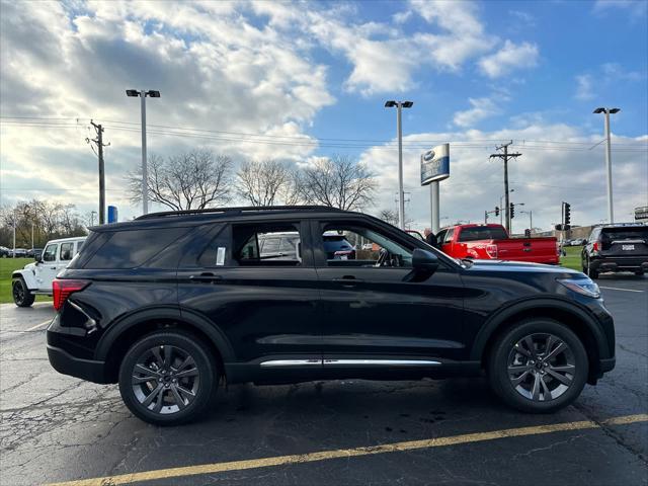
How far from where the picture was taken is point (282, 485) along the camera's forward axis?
9.36ft

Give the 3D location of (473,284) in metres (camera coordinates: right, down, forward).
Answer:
(1.28, 0.35, 3.83)

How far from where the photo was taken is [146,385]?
3.84m

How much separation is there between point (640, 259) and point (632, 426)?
13.4m

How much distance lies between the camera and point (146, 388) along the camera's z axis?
3.84 m

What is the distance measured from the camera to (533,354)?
3.84 m

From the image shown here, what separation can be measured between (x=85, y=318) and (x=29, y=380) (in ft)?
7.96

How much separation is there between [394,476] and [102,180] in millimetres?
38000

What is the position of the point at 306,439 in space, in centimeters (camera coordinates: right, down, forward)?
(-14, 154, 350)

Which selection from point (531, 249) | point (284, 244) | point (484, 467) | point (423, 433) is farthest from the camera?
point (531, 249)

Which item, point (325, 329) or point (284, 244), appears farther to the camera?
point (284, 244)

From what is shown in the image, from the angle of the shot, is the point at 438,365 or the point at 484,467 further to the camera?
the point at 438,365

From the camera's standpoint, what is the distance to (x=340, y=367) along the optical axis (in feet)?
12.3

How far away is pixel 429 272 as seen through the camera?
12.5 ft

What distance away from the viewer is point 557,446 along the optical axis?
10.8ft

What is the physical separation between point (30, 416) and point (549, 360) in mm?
4707

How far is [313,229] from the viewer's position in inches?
156

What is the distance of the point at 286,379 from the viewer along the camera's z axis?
3.79 m

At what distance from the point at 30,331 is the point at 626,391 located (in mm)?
9730

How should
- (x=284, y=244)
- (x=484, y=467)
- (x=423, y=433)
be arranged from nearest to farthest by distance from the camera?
(x=484, y=467), (x=423, y=433), (x=284, y=244)

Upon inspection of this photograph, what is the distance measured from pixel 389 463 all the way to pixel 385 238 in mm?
1846

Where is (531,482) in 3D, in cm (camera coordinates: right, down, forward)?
(130, 150, 281)

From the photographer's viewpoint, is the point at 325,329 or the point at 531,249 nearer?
the point at 325,329
